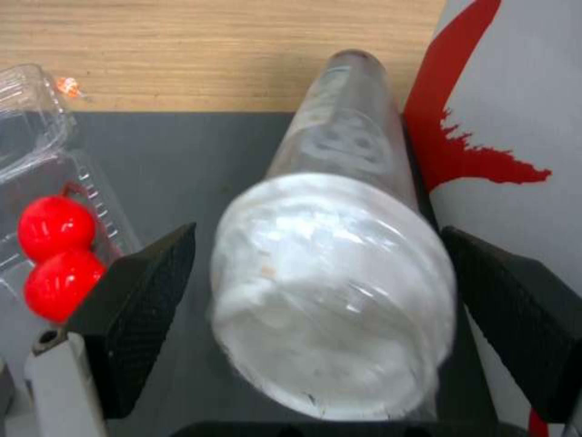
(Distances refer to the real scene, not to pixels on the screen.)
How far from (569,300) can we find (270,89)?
0.714 feet

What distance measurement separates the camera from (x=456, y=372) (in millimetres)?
151

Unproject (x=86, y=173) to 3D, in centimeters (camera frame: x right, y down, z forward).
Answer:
(-12.6, -2.2, 17.8)

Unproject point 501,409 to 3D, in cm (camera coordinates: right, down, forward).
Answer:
(9.9, 6.7, 13.6)

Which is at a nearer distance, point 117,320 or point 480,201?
point 117,320

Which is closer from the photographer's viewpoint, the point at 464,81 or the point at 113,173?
the point at 464,81

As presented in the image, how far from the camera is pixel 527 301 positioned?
0.078m

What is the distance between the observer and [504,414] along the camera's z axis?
0.134 metres

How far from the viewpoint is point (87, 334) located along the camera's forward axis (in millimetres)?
66

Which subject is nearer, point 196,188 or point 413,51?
point 196,188

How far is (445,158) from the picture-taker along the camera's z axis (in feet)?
0.561

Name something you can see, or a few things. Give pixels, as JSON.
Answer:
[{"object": "clear white-lidded cup", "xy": [339, 267]}]

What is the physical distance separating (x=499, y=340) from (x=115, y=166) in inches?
8.35

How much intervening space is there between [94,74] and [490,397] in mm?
316

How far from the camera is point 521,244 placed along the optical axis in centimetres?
11.2

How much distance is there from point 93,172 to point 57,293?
0.073 metres

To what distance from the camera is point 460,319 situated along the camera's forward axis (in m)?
0.164

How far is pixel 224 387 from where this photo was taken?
13.8 centimetres
